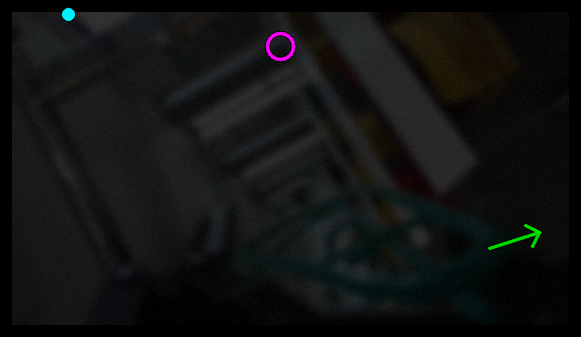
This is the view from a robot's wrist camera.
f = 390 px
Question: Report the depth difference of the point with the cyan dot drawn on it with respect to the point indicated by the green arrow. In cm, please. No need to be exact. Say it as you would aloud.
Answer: eighty-six centimetres

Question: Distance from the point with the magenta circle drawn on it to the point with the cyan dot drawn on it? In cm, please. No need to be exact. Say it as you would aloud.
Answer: two hundred seventy-four centimetres

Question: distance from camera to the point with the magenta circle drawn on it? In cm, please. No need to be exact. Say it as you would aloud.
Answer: five hundred sixty-one centimetres

